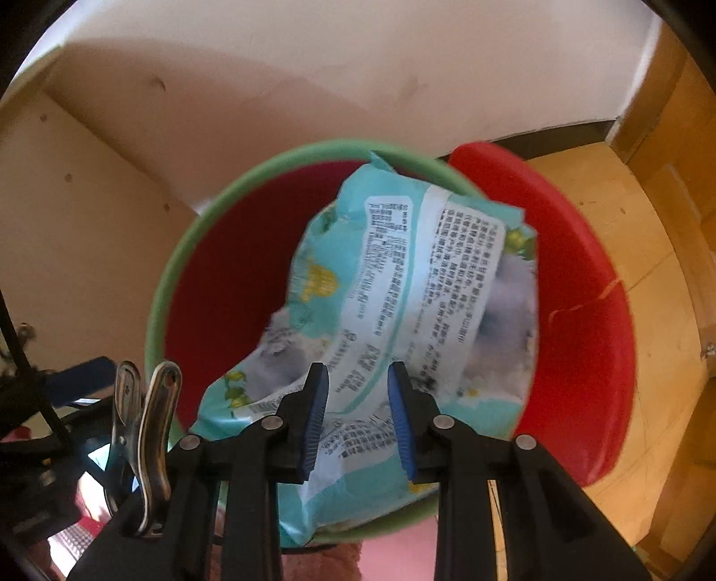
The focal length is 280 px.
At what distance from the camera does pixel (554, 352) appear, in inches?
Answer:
Looks like 6.4 in.
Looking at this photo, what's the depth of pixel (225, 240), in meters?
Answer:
The camera is 0.182 m from pixel (225, 240).
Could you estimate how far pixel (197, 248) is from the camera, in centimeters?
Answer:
Maybe 16.5 cm.
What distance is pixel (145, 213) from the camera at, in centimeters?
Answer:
Close to 30.7 cm.
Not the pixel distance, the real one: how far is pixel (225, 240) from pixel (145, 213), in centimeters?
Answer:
I get 27.0 cm.
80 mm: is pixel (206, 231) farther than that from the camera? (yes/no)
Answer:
Yes
